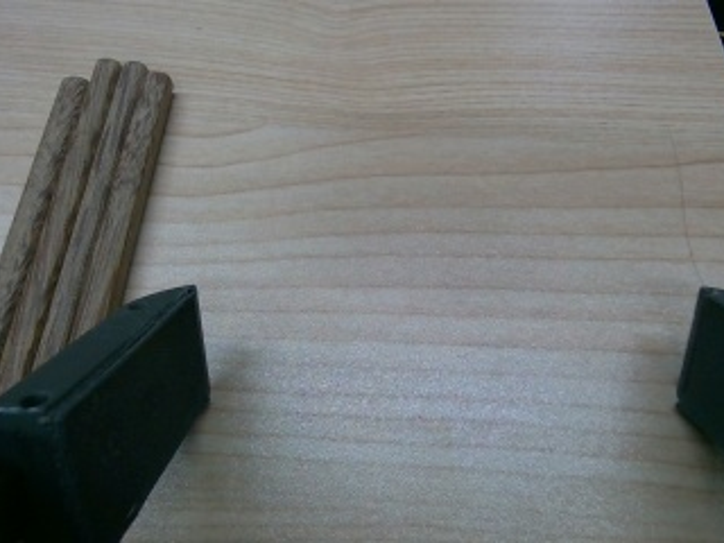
Compute the depth of the surface at (621, 211) in camera coordinates. Answer: 0.111 meters
Compute the depth of the surface at (105, 64) in camera coordinates. Answer: 0.135 meters
Compute the depth of the surface at (209, 519) in camera coordinates. Answer: 0.089 meters
Compute the depth of the surface at (245, 365) in camera coordinates. Answer: 0.101 meters
